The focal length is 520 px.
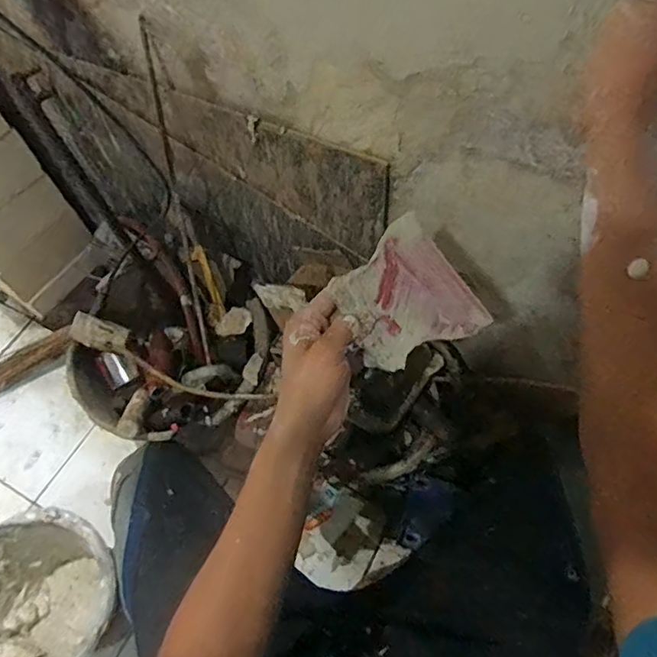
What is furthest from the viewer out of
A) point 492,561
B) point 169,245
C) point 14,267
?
point 14,267

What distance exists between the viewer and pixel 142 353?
0.923 metres

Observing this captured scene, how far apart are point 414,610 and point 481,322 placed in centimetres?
36.1

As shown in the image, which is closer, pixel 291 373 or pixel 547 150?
pixel 291 373

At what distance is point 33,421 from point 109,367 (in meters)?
0.368

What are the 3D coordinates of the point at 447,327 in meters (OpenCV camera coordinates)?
(0.105, -0.001, 0.463)

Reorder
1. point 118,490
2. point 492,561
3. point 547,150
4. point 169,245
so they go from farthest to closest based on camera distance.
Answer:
point 169,245
point 118,490
point 492,561
point 547,150

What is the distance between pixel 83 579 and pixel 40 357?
453mm

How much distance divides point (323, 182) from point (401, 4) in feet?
0.798

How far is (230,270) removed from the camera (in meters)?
0.913

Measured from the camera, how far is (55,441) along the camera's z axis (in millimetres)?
1033

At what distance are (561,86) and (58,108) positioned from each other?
724mm

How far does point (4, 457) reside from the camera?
3.438 feet

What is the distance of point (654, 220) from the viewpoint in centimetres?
30.7

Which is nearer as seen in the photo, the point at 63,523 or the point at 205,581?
the point at 205,581

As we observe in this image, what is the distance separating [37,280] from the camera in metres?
1.093

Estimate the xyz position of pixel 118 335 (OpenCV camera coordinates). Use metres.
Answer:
(-0.297, 0.011, 0.745)

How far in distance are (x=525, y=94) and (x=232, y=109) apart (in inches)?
14.24

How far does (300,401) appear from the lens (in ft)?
1.435

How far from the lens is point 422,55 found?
0.482 m

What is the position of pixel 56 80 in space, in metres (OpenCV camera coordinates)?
(-0.393, -0.358, 0.763)

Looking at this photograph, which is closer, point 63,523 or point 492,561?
point 492,561

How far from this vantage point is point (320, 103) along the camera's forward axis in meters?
0.582
